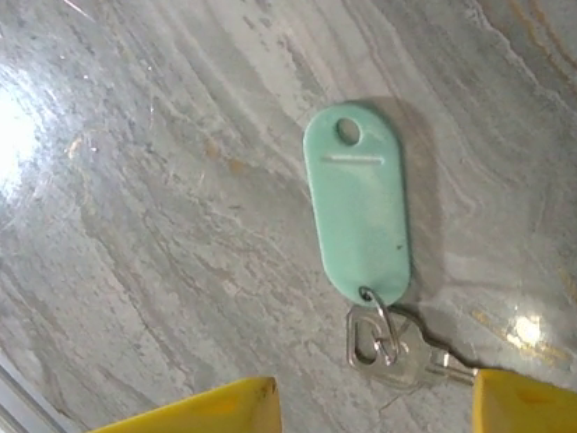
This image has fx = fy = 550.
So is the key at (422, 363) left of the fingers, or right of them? right
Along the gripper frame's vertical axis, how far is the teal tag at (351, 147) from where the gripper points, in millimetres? 31 up
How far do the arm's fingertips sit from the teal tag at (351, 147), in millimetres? 50
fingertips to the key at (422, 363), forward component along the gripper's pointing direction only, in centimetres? 3.2
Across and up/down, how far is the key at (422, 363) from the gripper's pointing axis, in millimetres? 12 right; 21 down
